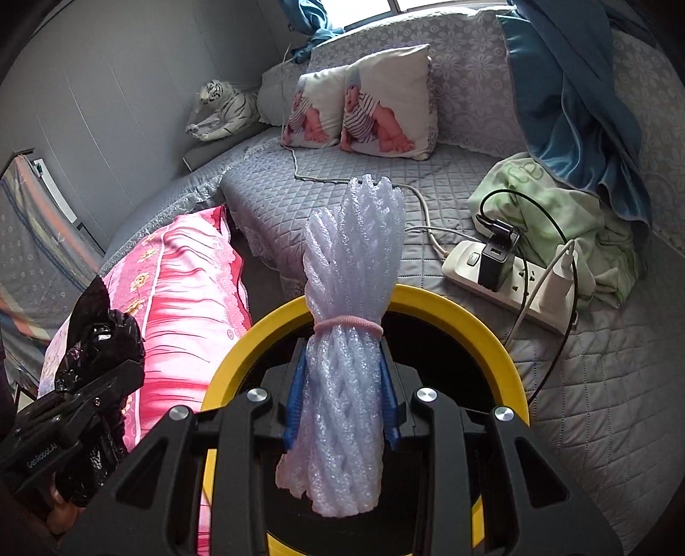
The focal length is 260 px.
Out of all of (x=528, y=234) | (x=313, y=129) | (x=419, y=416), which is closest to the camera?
(x=419, y=416)

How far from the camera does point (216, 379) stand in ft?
0.72

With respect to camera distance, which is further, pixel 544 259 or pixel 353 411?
pixel 544 259

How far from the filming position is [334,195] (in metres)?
0.62

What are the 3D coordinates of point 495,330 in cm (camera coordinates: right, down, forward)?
(18.5, 6.3, 27.5)

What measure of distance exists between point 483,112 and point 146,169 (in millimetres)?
2350

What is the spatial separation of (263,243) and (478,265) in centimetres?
57.4

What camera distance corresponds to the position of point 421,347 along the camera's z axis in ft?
0.79

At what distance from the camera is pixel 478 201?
1.309 feet

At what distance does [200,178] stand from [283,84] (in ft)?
2.70

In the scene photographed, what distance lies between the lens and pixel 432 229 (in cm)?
41.8

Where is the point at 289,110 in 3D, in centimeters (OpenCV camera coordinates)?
(-33.8, -106.1, 140.4)

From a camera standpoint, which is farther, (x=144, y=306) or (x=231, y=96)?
(x=231, y=96)

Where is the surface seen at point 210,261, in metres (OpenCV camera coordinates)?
(-0.250, -0.031, 0.454)

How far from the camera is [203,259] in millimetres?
440

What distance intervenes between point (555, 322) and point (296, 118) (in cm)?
116.7

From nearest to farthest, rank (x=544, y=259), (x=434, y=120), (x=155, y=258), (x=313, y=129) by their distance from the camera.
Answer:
1. (x=544, y=259)
2. (x=155, y=258)
3. (x=434, y=120)
4. (x=313, y=129)

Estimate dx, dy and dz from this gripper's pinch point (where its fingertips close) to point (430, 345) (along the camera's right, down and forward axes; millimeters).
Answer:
(82, 28, 104)

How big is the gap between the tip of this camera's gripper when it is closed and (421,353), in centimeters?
14.3

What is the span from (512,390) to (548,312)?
158 mm

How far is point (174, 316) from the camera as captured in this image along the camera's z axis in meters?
0.31

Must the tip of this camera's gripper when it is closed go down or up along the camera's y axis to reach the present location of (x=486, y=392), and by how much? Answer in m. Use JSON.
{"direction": "down", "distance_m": 0.058}

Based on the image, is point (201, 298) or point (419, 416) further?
point (201, 298)

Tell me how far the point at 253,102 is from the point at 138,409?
2.21 meters

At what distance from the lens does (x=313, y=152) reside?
37.13 inches

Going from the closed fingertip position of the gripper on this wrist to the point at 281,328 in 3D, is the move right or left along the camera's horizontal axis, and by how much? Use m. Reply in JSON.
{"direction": "left", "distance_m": 0.062}

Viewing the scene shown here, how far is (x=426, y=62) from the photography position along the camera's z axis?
0.53 meters
